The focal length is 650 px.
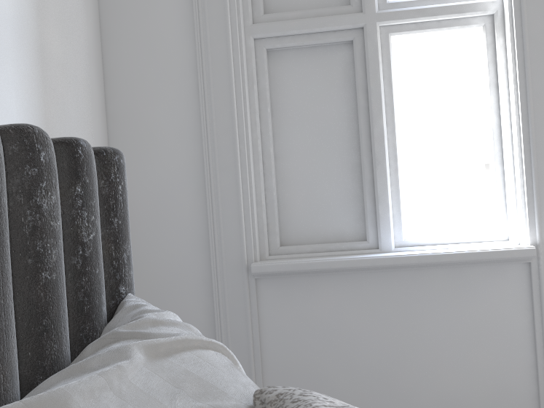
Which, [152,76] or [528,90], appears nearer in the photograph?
[528,90]

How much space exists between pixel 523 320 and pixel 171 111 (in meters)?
1.63

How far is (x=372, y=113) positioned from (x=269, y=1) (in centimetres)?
66

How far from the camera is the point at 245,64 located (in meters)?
2.68

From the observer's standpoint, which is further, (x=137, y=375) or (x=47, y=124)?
(x=47, y=124)

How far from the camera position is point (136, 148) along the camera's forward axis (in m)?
2.68

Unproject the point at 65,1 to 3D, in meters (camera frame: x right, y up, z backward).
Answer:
(-0.75, 0.74, -2.38)

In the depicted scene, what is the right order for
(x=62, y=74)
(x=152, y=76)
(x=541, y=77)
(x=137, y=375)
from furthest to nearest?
(x=152, y=76) → (x=541, y=77) → (x=62, y=74) → (x=137, y=375)

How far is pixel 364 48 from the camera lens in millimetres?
2679

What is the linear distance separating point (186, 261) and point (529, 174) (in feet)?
4.58

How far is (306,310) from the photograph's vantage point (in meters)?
2.60

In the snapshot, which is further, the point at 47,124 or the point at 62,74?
the point at 62,74

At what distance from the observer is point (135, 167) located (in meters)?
2.68

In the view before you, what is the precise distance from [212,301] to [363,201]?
758 millimetres

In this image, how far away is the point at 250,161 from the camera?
263cm

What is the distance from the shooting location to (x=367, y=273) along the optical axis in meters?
2.57

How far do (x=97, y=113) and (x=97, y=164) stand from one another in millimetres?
1436

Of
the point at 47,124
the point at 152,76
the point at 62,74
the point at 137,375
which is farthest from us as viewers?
the point at 152,76

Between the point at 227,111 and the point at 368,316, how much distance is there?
3.28ft

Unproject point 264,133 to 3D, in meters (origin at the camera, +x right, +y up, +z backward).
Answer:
(-0.03, 0.29, -2.72)

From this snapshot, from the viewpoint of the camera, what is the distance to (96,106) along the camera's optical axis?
2.60 metres

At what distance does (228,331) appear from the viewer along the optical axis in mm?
2609

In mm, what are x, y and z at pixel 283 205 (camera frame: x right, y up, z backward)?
(50, -5, -2766)
